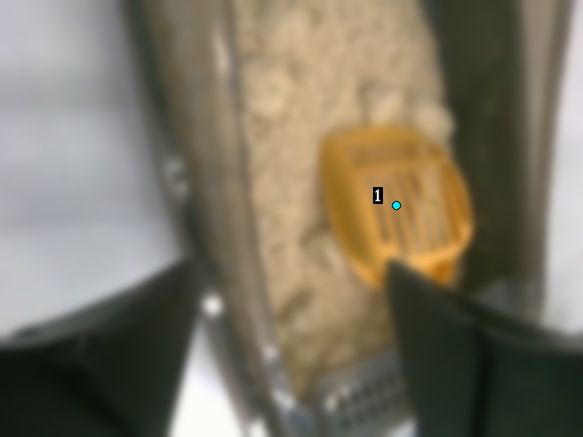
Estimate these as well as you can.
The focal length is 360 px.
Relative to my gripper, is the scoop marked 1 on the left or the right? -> right
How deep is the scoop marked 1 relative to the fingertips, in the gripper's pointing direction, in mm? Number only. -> 70
